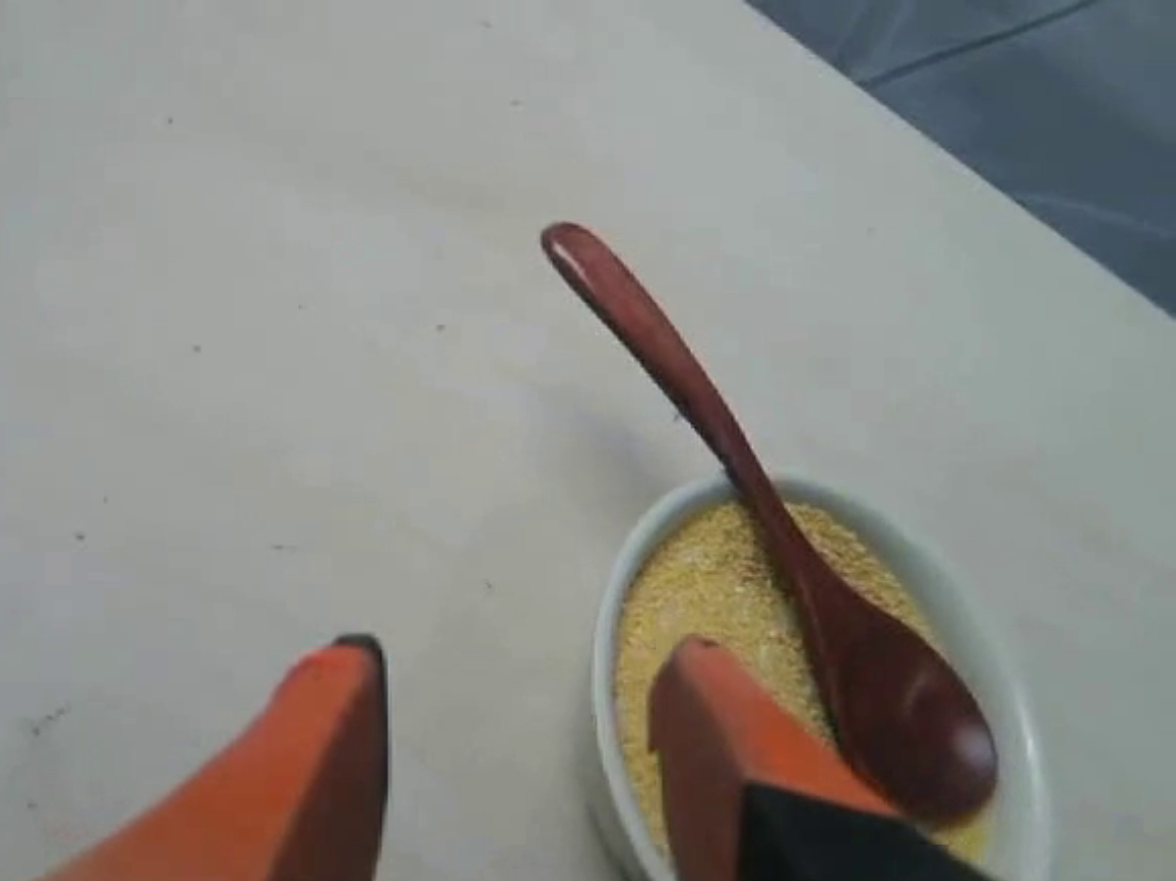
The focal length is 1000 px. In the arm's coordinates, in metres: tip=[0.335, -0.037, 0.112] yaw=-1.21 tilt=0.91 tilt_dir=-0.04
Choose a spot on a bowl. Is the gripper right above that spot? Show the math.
Bowl: at (632, 634)
Where the gripper would land: (278, 812)
Gap right in the image ≈ 0.064 m
Gap up in the image ≈ 0.036 m
Image right, in the arm's axes = (cos(yaw), sin(yaw)) = (cos(-1.21), sin(-1.21)) = (0.353, -0.936)
Image up, in the arm's axes = (-sin(yaw), cos(yaw)) = (0.936, 0.353)
Move = gap right × image right + gap up × image up = 0.064 × (0.353, -0.936) + 0.036 × (0.936, 0.353) = (0.056, -0.047) m
New position = tip + move = (0.335, -0.037) + (0.056, -0.047) = (0.391, -0.084) m
Distance to move = √(0.056² + (-0.047)²) = 0.073 m
Lined up (within 0.02 m)? 0.073 ≥ 0.02, so no
